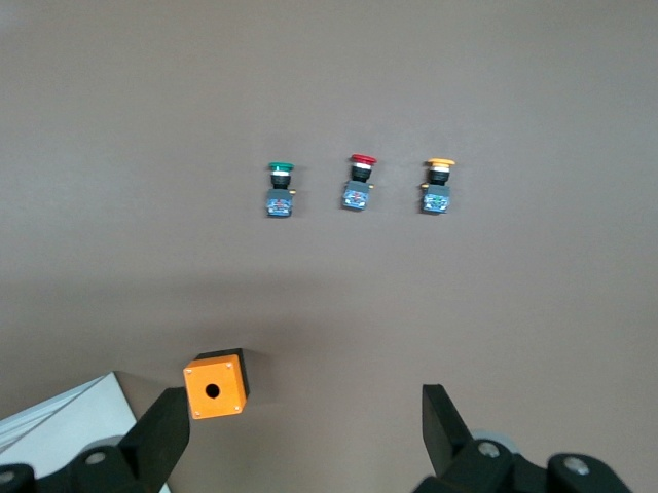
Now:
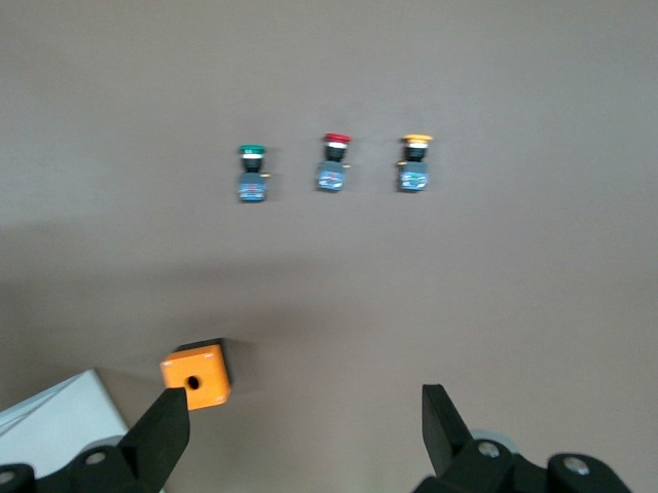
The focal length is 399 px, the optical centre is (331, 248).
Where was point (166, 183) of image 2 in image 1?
[196, 195]
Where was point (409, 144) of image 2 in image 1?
[433, 167]
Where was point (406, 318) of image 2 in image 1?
[423, 338]
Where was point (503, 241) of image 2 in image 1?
[521, 266]
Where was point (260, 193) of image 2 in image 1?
[287, 209]
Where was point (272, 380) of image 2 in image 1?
[288, 392]
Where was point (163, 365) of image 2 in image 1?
[185, 372]
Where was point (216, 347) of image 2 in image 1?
[235, 357]
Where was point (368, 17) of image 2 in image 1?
[398, 46]
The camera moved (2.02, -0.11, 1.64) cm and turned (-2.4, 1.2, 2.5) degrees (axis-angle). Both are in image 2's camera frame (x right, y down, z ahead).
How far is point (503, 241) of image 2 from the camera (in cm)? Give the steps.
Match in image 1: (521, 266)
Lens distortion: small
Without the rotation = (521, 266) rotated by (2.4, -1.2, -2.5) degrees = (511, 241)
Disparity in x = 511 − 503 = 8 px, too small to triangulate
Depth by eye ≈ 61.0 cm
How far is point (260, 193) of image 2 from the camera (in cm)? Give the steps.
Match in image 1: (287, 209)
Lens distortion: small
Without the rotation = (287, 209) rotated by (2.4, -1.2, -2.5) degrees = (276, 194)
Disparity in x = 276 − 260 = 16 px
Pixels from centre = 276 − 331 = -55 px
Depth = (focal length × move right − pixels from centre × move ahead) ÷ disparity = (399 × 2.02 − (-55) × 1.64) ÷ 16 = (805.98 − (-90.2)) ÷ 16 = 896.18 ÷ 16 = 56.0 cm
